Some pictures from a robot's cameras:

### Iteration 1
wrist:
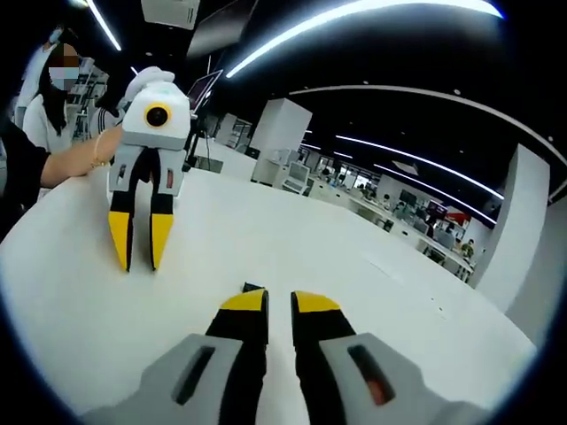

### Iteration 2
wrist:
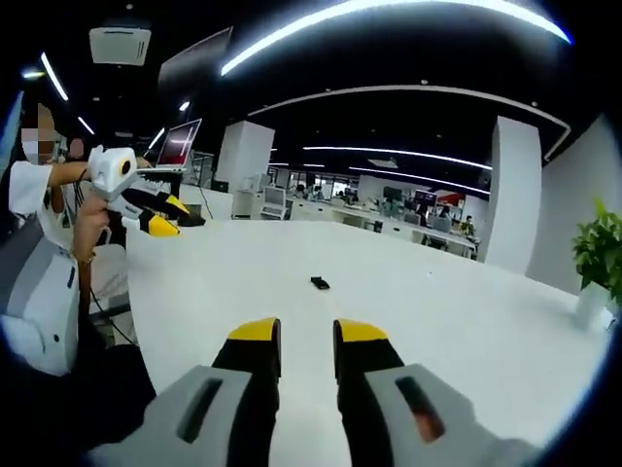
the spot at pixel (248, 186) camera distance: 461.5 centimeters
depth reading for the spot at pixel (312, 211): 326.9 centimeters
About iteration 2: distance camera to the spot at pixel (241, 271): 36.4 centimeters
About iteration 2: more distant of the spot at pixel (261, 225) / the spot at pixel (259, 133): The spot at pixel (259, 133)
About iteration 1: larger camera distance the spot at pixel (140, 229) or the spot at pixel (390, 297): The spot at pixel (390, 297)
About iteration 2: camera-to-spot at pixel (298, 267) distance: 43.7 centimeters
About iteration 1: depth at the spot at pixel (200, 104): 64.2 centimeters
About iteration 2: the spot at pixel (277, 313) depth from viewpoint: 26.2 centimeters
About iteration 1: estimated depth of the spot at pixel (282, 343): 12.6 centimeters
